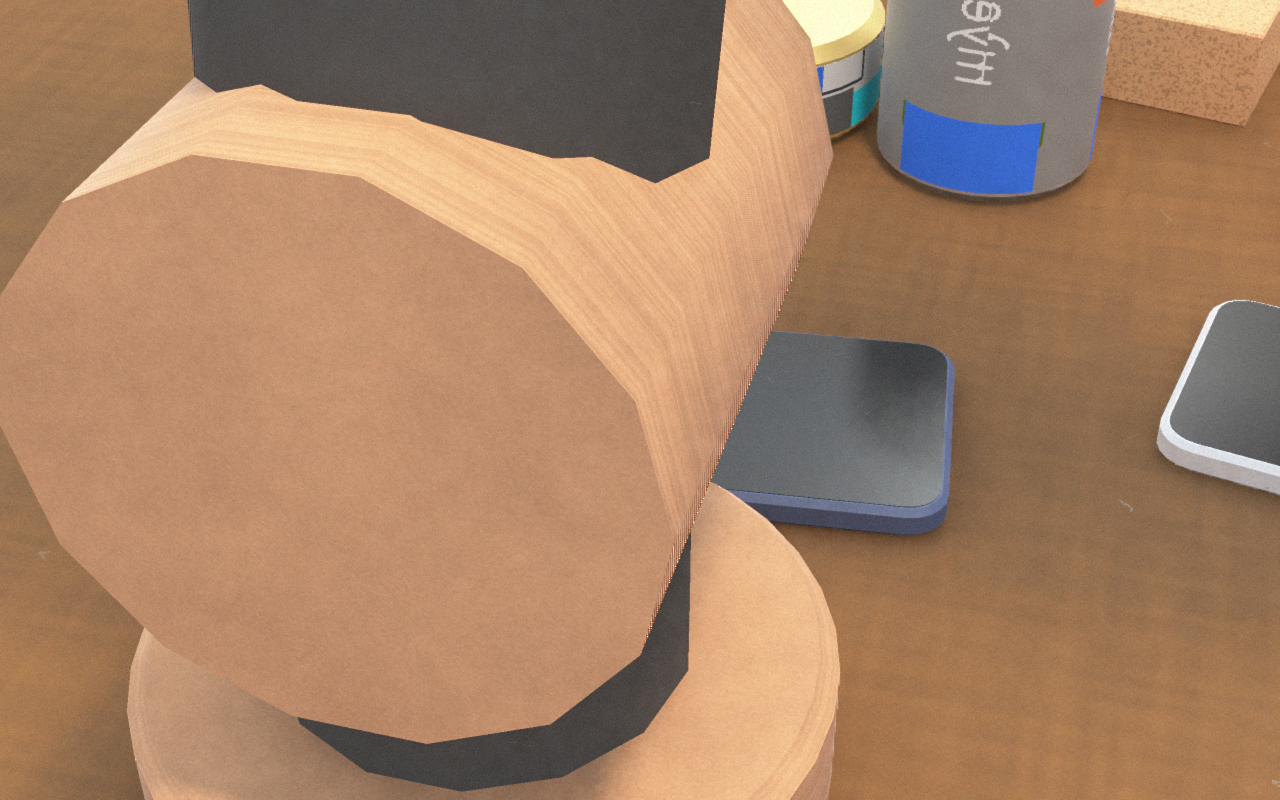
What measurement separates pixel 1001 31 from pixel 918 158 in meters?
0.050

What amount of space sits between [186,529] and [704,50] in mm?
104

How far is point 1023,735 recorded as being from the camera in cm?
37.7

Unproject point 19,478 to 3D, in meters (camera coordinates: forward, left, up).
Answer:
(0.446, 0.151, -0.019)

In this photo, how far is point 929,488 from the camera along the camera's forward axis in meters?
0.428

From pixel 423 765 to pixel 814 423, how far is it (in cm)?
16.4

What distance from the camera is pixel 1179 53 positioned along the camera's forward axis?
584mm

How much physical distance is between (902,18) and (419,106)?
0.320 meters

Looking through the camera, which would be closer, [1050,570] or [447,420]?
[447,420]

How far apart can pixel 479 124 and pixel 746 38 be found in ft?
0.248

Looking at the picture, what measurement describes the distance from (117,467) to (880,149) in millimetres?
344

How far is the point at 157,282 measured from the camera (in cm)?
24.7

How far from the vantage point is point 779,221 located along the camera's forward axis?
301mm

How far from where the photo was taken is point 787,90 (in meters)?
0.308

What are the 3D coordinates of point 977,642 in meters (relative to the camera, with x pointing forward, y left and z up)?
(0.399, -0.073, -0.053)

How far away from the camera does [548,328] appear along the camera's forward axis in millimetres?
233

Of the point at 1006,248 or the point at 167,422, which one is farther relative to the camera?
the point at 1006,248

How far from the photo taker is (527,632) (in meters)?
0.267

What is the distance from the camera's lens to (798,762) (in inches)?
12.88

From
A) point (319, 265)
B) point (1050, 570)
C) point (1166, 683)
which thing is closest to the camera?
point (319, 265)

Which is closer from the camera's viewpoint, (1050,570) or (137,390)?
(137,390)

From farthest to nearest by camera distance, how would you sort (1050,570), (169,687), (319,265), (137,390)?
(1050,570)
(169,687)
(137,390)
(319,265)

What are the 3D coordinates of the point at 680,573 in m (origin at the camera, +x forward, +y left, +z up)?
(0.324, -0.007, -0.031)
